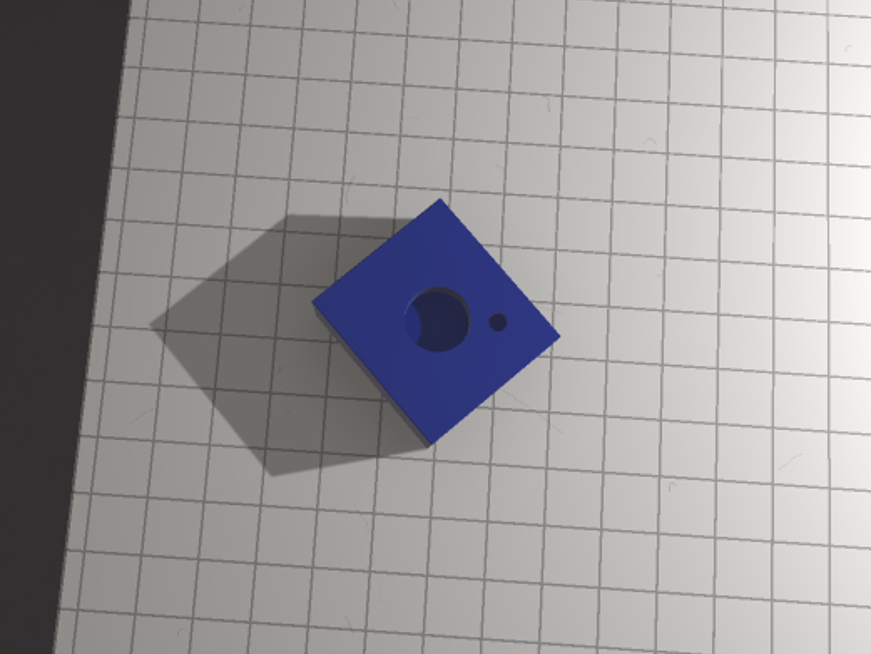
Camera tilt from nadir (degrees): 12
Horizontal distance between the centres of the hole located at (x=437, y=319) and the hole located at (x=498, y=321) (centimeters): 2.8
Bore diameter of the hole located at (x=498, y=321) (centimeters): 0.9
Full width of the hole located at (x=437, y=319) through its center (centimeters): 3.1
